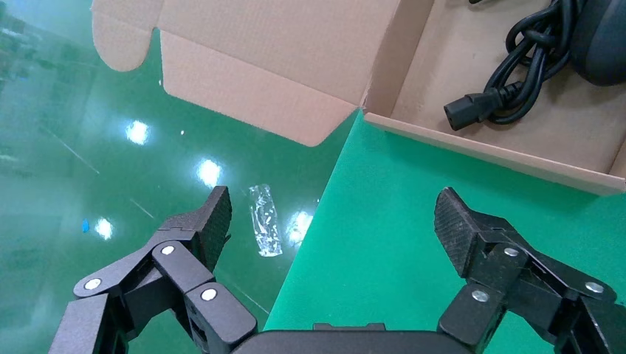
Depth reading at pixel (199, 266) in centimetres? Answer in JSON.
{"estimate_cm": 9.6}
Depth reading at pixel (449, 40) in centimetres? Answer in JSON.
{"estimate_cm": 28.1}
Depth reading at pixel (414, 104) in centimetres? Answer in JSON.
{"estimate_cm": 29.4}
